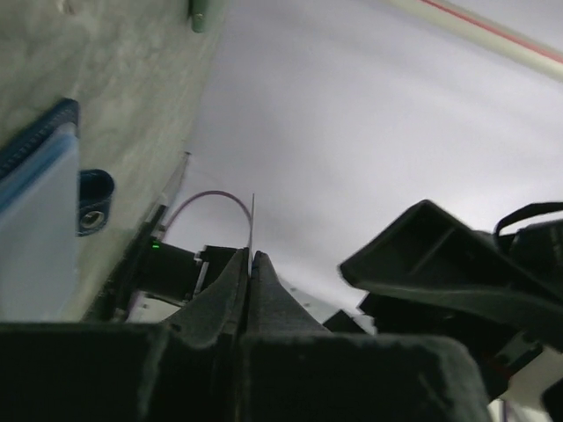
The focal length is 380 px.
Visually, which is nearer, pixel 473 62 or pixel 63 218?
pixel 63 218

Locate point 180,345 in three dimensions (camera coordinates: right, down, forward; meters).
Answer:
(-0.010, 0.014, 0.039)

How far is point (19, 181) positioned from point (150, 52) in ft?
0.493

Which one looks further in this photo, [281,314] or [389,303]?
[389,303]

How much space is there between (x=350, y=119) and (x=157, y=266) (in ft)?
1.362

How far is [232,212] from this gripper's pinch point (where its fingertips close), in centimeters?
59.5

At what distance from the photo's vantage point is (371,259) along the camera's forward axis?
7.26 inches

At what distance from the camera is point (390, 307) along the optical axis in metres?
0.261

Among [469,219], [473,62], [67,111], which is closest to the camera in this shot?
[67,111]

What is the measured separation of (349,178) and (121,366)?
0.692m

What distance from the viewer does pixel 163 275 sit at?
1.394 feet

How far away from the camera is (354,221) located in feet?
2.437

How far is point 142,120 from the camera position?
264 mm

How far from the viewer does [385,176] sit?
70.4cm

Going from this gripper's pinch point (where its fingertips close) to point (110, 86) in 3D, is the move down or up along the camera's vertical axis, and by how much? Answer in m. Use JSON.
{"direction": "up", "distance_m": 0.078}

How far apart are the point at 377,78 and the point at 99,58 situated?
1.819 ft

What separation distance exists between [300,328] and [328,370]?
1.72 inches

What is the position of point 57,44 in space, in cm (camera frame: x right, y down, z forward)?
(-7.2, -5.4, 12.0)

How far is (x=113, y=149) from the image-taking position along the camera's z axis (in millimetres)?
219

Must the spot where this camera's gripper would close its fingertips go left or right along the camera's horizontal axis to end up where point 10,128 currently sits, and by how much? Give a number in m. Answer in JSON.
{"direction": "left", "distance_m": 0.070}

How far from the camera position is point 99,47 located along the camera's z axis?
152mm

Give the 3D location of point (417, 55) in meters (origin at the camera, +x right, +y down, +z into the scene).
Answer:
(0.219, -0.251, 0.619)

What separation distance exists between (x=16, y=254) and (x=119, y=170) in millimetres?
144

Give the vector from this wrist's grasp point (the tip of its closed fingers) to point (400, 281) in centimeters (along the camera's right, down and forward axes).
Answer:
(6.7, 1.5, 3.1)

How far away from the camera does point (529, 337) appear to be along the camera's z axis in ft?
0.684

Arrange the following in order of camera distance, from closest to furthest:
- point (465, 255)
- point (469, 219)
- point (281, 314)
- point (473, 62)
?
point (281, 314) → point (465, 255) → point (473, 62) → point (469, 219)

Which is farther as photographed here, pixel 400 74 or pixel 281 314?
pixel 400 74
